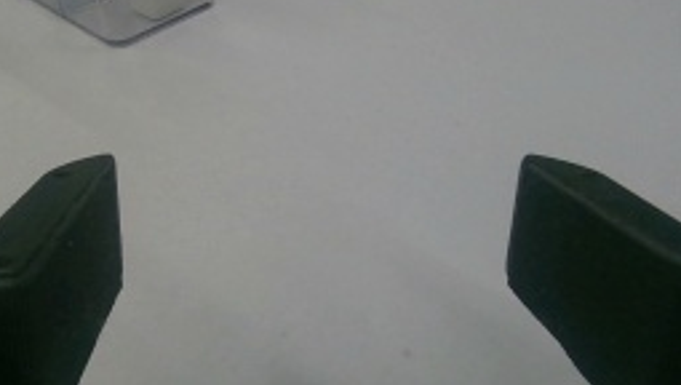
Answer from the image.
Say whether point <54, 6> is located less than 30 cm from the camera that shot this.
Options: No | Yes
Yes
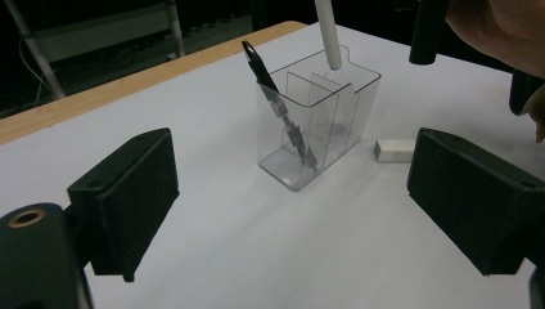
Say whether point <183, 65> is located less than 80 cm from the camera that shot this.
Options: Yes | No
Yes
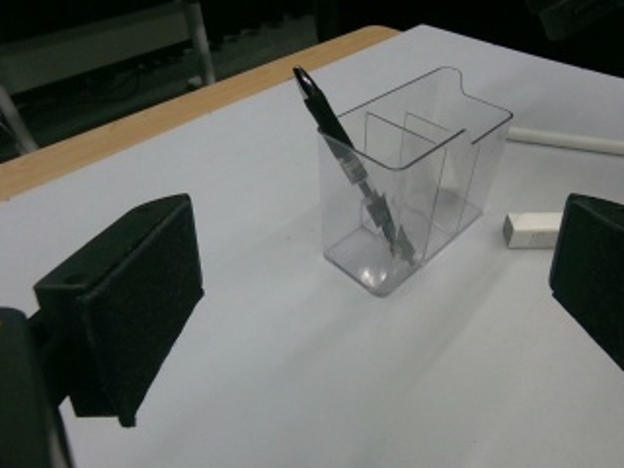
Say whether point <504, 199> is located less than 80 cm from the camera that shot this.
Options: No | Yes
Yes
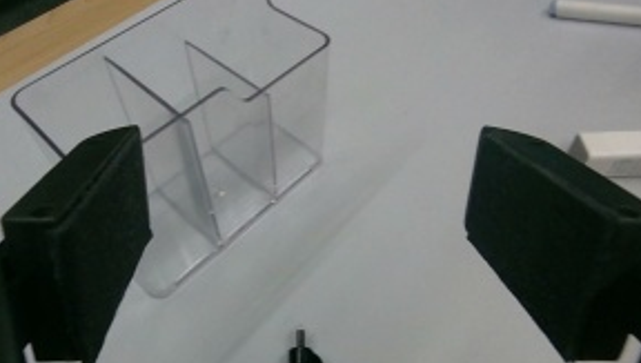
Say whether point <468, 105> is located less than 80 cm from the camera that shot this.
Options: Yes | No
Yes
